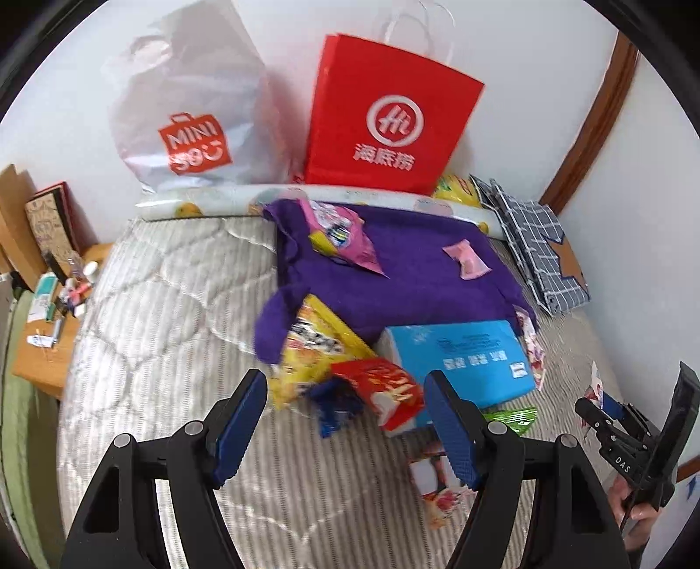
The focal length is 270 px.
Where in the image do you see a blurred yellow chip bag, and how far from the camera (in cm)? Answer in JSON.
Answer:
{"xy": [311, 346], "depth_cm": 19.3}

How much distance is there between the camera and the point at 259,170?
0.334m

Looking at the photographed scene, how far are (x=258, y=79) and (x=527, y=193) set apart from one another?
0.723m

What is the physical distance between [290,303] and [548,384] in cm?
36.4

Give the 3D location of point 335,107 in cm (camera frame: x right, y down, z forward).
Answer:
(-1.3, -27.2, 30.1)

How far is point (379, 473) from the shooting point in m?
0.196

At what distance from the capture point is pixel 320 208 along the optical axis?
294mm

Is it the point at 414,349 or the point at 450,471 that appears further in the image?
the point at 414,349

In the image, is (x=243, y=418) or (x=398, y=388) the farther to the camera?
(x=398, y=388)

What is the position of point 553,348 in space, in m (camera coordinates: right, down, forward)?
(0.339, 0.072, 0.337)

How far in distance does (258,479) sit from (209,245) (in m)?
0.274

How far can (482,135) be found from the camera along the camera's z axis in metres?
0.449

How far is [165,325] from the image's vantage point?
0.233 metres

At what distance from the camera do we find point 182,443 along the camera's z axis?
0.061 metres

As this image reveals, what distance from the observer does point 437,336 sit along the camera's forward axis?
0.727ft

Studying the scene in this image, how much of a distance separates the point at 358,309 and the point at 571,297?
0.457 meters

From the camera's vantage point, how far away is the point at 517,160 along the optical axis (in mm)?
502

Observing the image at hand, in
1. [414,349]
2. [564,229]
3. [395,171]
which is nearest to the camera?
[414,349]

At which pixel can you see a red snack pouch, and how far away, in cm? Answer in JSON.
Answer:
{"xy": [380, 390], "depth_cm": 16.2}
